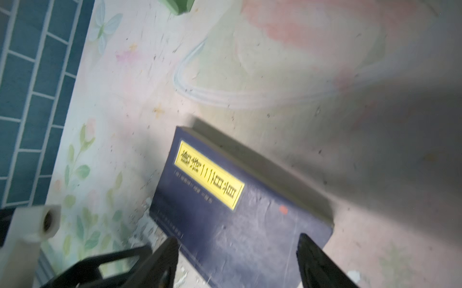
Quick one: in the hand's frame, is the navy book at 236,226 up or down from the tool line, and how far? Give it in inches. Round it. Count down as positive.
2
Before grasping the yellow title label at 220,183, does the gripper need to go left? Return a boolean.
True
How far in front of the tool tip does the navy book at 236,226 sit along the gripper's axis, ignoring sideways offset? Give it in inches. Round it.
2
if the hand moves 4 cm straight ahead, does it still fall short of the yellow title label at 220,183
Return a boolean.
True
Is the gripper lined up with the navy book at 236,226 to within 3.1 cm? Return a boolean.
False
